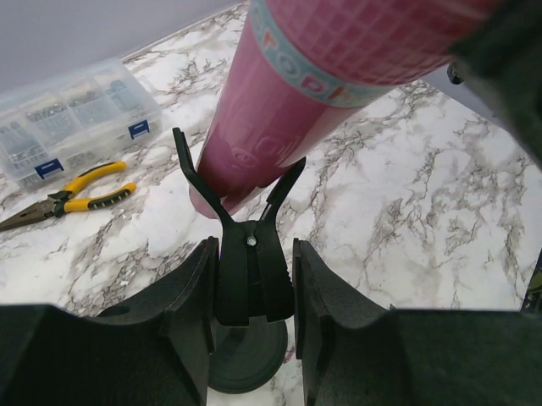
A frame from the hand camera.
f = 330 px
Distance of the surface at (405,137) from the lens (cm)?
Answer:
56.9 cm
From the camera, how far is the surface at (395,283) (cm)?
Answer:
42.7 cm
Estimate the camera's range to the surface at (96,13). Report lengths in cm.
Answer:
49.0 cm
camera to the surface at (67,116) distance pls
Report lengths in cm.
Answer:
43.7 cm
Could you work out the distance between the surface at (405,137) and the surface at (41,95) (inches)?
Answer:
22.0 in
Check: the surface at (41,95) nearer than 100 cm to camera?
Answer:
yes
